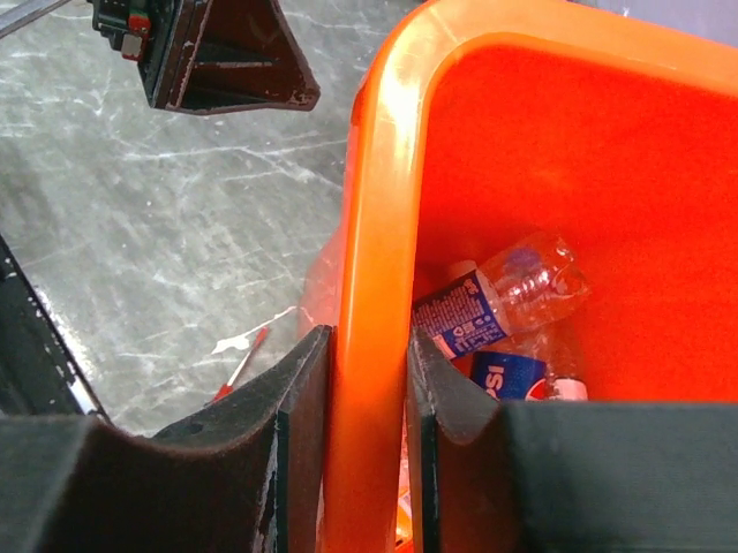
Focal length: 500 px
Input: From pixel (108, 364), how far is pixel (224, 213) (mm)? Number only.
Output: 170
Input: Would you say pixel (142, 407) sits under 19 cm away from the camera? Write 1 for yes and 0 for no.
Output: 0
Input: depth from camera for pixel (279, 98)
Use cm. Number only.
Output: 24.5
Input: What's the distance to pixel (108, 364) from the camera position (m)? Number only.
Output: 0.452
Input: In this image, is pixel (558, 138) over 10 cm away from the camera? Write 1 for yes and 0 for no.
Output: 1
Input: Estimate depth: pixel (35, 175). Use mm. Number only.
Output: 449
